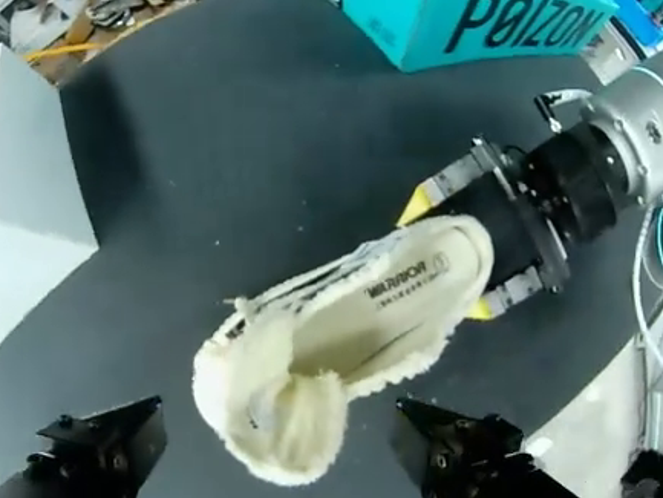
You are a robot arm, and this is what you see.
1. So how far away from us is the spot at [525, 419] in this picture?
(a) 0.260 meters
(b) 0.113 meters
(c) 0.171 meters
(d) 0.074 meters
a
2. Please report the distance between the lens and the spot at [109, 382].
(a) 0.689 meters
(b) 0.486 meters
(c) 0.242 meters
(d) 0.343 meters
c
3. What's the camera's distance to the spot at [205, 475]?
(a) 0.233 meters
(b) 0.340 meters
a
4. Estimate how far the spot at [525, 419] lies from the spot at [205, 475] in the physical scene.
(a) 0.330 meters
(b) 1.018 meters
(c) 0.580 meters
a
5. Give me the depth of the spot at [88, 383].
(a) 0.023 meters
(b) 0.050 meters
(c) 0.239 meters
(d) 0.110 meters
c
